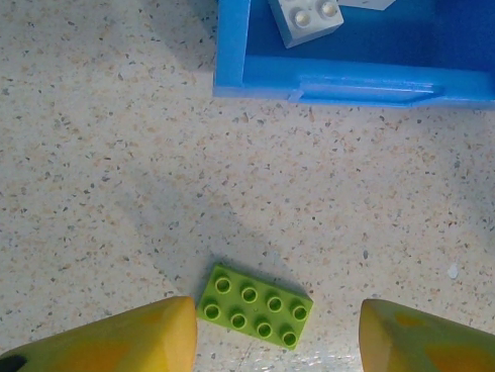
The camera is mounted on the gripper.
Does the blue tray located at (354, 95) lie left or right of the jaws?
Right.
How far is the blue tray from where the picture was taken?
About 7.9 inches.
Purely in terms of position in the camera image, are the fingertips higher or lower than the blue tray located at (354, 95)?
Lower.
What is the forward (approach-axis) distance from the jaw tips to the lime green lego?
About 3.9 inches.
